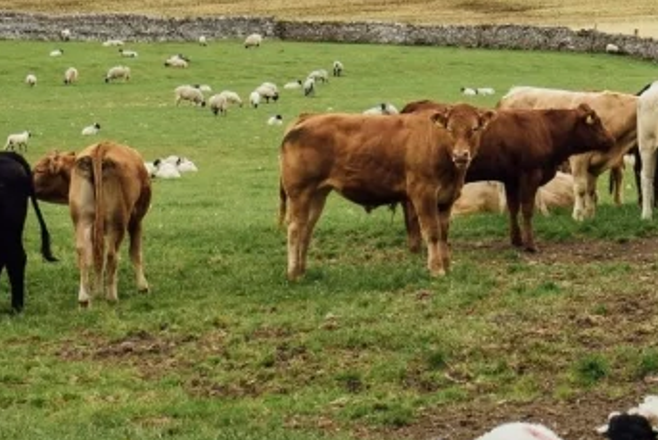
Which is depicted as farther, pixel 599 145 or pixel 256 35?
pixel 256 35

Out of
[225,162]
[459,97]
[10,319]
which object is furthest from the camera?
[459,97]

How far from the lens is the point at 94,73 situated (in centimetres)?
5433

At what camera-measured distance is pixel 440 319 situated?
60.4 ft

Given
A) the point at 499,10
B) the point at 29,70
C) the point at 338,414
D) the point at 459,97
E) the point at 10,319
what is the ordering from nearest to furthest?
the point at 338,414 < the point at 10,319 < the point at 459,97 < the point at 29,70 < the point at 499,10

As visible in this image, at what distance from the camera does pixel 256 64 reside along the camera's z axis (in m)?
56.0

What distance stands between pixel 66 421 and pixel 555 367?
4.74m

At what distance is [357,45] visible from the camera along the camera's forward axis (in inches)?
2420

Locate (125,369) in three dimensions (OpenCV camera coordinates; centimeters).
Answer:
(-213, 156, 1760)

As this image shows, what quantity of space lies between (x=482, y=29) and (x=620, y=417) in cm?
5230

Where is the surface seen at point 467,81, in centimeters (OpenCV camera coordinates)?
(402, -402, 4921)

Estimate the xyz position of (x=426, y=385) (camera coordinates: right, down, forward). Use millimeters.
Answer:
(948, 1599, 16294)

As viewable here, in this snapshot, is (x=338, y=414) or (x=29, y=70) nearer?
(x=338, y=414)

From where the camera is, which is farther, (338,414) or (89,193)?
(89,193)

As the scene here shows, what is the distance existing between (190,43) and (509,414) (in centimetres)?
4916

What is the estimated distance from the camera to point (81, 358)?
720 inches

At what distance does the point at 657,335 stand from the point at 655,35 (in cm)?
4336

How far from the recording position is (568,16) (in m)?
67.5

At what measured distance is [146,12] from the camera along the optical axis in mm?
71313

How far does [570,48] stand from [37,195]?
123ft

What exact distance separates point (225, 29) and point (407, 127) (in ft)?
142

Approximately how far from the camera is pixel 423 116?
2212 centimetres

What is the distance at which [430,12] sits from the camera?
70.3m
